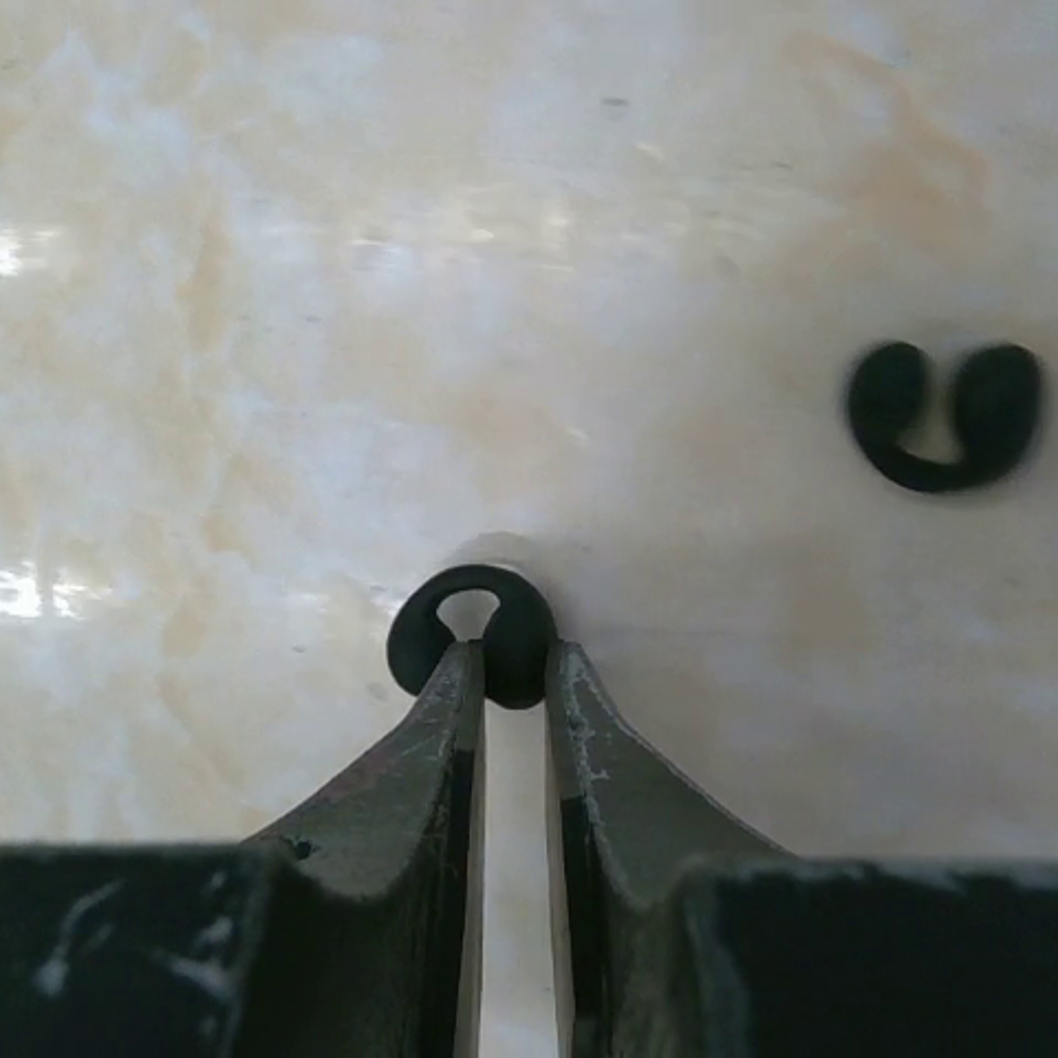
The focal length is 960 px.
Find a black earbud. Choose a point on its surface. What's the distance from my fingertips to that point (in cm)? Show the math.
Where the fingertips would meet: pixel (521, 668), depth ≈ 14.9 cm
Black earbud: pixel (997, 391), depth ≈ 12.9 cm
Forward = object depth - fingertip depth = 12.9 - 14.9 = -2.0 cm
Right of the fingertips ≈ 6.5 cm
Down from the fingertips ≈ -4.0 cm
Straight-line distance = √(forward² + right² + down²) = √((-2.0)² + 6.5² + (-4.0)²) = 7.9 cm
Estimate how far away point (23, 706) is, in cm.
18.4
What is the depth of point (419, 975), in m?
0.049
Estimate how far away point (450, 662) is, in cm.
13.3
